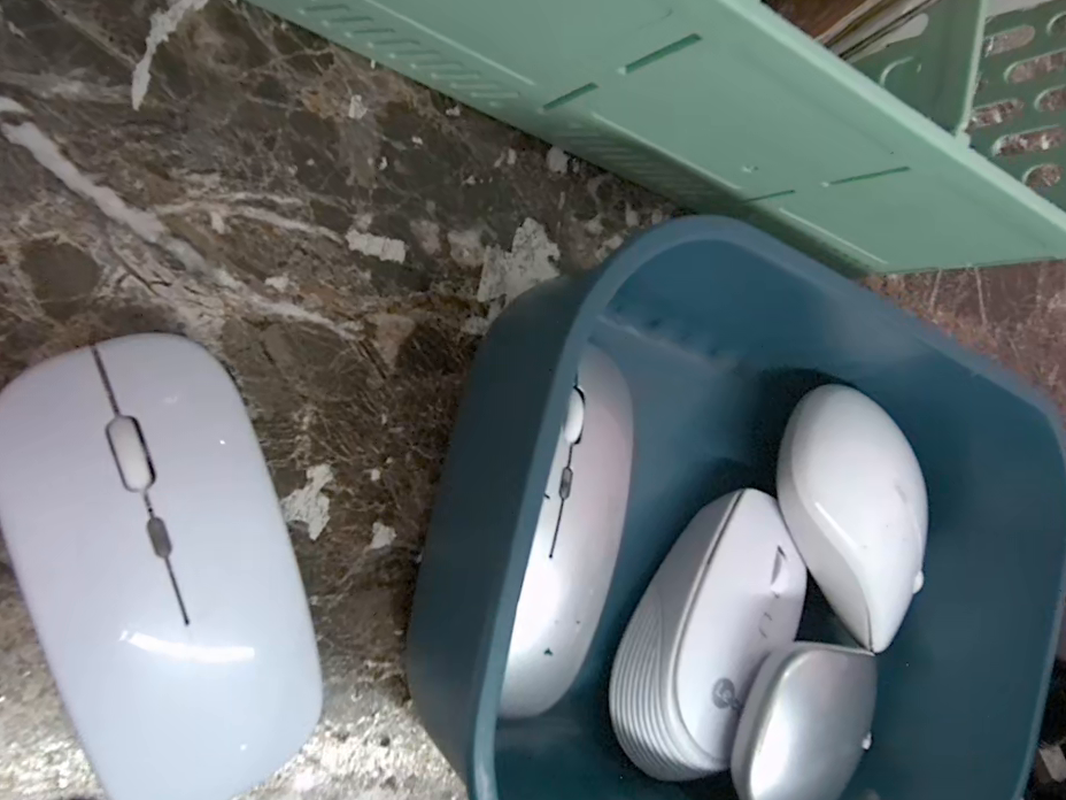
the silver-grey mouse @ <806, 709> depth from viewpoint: 25cm.
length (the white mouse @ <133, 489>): 11cm.
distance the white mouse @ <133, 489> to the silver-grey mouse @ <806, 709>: 21cm.
